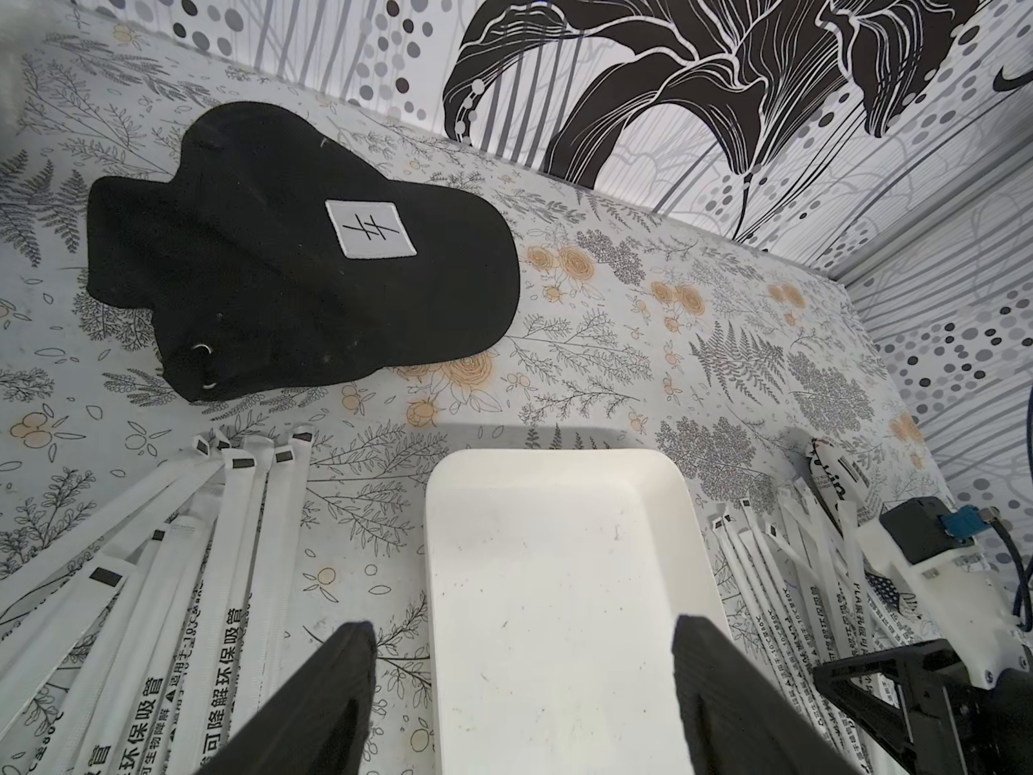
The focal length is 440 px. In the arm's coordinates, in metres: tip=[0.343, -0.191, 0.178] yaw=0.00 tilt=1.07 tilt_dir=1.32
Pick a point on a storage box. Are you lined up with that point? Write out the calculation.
Storage box: at (554, 570)
Where the gripper would land if lowered vertically: (383, 659)
Error right in the image: about 0.098 m
Error up in the image: about 0.046 m
Image right, in the arm's axes = (cos(yaw), sin(yaw)) = (cos(0.00), sin(0.00)) = (1.000, 0.000)
Image up, in the arm's axes = (-sin(yaw), cos(yaw)) = (0.000, 1.000)
Move = error right * image right + error up * image up = 0.098 * (1.000, 0.000) + 0.046 * (0.000, 1.000) = (0.098, 0.046) m
Target = tip + move = (0.343, -0.191) + (0.098, 0.046) = (0.441, -0.145) m
Distance to move = sqrt(0.098^2 + 0.046^2) = 0.108 m
Lined up (within 0.02 m)? 0.108 >= 0.02, so no
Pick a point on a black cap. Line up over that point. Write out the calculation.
Black cap: at (292, 268)
Where the gripper would land if lowered vertically: (383, 659)
Error right in the image: about -0.081 m
Error up in the image: about 0.157 m
Image right, in the arm's axes = (cos(yaw), sin(yaw)) = (cos(0.00), sin(0.00)) = (1.000, 0.000)
Image up, in the arm's axes = (-sin(yaw), cos(yaw)) = (0.000, 1.000)
Move = error right * image right + error up * image up = -0.081 * (1.000, 0.000) + 0.157 * (0.000, 1.000) = (-0.081, 0.157) m
Target = tip + move = (0.343, -0.191) + (-0.081, 0.157) = (0.262, -0.034) m
Distance to move = sqrt((-0.081)^2 + 0.157^2) = 0.177 m
Lined up before moving (within 0.02 m)? 0.177 >= 0.02, so no
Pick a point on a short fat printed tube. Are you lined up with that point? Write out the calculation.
Short fat printed tube: at (837, 483)
Where the gripper would land if lowered vertically: (383, 659)
Error right in the image: about 0.386 m
Error up in the image: about 0.132 m
Image right, in the arm's axes = (cos(yaw), sin(yaw)) = (cos(0.00), sin(0.00)) = (1.000, 0.000)
Image up, in the arm's axes = (-sin(yaw), cos(yaw)) = (0.000, 1.000)
Move = error right * image right + error up * image up = 0.386 * (1.000, 0.000) + 0.132 * (0.000, 1.000) = (0.386, 0.132) m
Target = tip + move = (0.343, -0.191) + (0.386, 0.132) = (0.729, -0.059) m
Distance to move = sqrt(0.386^2 + 0.132^2) = 0.408 m
Lined up (within 0.02 m)? 0.408 >= 0.02, so no
